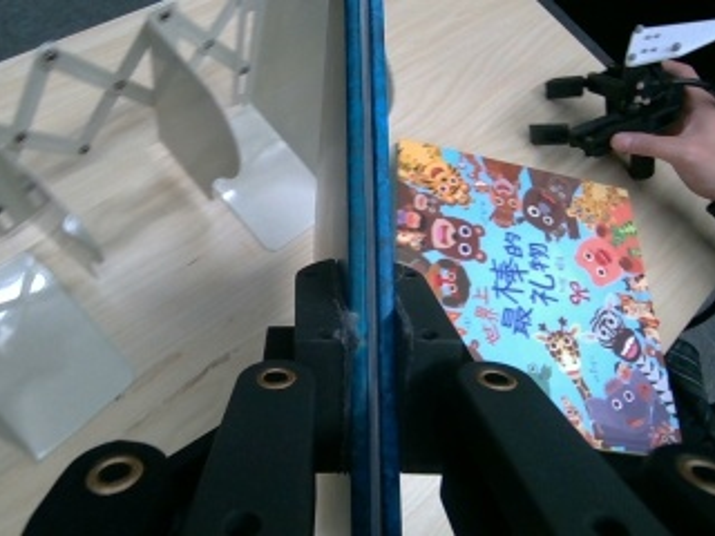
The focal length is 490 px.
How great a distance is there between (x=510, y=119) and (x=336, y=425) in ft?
1.815

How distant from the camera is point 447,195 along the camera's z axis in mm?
460

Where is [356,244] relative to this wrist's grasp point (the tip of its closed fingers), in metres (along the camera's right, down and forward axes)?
(0.001, -0.012, -0.023)

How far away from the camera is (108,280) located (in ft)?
1.210

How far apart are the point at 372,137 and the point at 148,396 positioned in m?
0.321

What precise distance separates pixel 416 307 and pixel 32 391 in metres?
0.348

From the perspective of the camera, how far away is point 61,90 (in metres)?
0.416

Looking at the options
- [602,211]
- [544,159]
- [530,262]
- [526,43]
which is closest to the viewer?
[530,262]

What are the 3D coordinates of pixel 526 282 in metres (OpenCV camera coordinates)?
(0.149, 0.013, 0.447)

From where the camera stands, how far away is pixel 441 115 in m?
0.538

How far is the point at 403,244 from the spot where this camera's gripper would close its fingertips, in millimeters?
315

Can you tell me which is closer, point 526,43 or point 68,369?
point 68,369

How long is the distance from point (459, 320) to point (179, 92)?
0.911 feet

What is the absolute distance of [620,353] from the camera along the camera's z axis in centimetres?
44.7

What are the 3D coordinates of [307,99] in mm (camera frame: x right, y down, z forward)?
(-42, -140, 399)

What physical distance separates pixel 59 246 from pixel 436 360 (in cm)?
38.1

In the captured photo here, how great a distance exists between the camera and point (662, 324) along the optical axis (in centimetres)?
51.9

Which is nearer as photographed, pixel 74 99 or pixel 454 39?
pixel 74 99

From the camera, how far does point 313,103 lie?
1.300 ft

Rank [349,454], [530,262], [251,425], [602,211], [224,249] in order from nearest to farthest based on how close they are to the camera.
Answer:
[251,425]
[349,454]
[224,249]
[530,262]
[602,211]

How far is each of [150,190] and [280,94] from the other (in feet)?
0.463

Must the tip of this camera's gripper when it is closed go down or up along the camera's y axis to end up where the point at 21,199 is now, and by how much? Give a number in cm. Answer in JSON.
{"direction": "up", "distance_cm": 5.3}

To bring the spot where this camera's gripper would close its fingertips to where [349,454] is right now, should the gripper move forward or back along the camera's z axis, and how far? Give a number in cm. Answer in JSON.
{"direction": "back", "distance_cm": 3.2}

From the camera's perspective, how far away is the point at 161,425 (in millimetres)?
344

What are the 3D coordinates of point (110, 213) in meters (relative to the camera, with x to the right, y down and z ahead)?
(-0.207, -0.046, 0.389)

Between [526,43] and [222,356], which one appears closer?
[222,356]

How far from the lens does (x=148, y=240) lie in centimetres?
39.0
